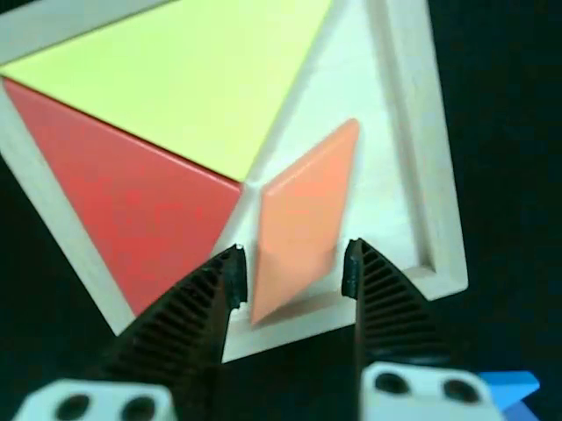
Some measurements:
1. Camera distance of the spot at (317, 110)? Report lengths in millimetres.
123
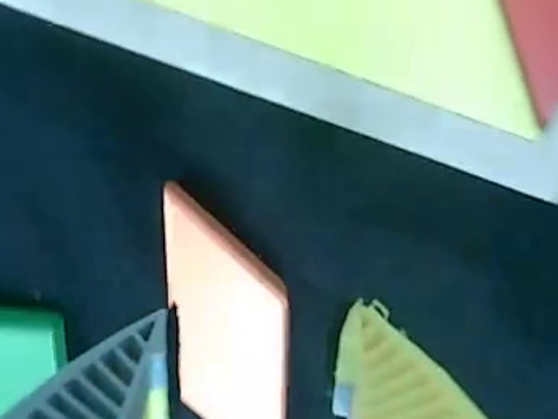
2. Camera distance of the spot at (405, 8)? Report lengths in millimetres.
133
